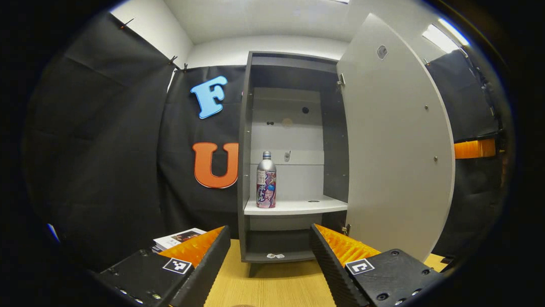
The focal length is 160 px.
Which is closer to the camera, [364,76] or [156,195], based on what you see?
[364,76]

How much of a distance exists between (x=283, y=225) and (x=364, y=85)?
69.0 cm

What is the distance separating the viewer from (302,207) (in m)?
0.460

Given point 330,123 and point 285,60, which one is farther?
point 330,123

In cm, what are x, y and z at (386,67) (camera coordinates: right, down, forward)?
(27.1, -23.7, 26.0)

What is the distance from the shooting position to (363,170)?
1.290ft

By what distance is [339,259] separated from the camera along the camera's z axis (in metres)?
0.076

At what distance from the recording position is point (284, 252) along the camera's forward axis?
45.1 centimetres

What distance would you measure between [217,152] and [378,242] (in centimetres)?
85.8

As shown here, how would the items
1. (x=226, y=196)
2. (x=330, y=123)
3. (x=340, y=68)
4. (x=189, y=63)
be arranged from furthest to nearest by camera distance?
1. (x=189, y=63)
2. (x=226, y=196)
3. (x=330, y=123)
4. (x=340, y=68)

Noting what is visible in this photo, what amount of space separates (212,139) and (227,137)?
0.096 metres

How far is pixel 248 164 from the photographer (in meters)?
0.570

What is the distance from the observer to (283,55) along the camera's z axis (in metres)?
0.505

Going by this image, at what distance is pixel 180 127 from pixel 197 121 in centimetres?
12.0

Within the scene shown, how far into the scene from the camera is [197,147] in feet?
2.839

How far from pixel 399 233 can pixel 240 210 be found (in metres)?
0.402

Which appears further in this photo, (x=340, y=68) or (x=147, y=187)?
(x=147, y=187)

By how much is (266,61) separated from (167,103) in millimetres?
783

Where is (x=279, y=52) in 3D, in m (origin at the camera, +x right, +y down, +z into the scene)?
(0.023, -0.435, 0.503)

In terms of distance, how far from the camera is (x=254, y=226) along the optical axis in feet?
2.137

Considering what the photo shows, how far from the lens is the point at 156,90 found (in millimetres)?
753

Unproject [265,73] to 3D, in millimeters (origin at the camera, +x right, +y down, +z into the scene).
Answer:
(-27, -366, 578)

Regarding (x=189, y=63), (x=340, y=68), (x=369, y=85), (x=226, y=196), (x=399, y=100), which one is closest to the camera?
(x=399, y=100)
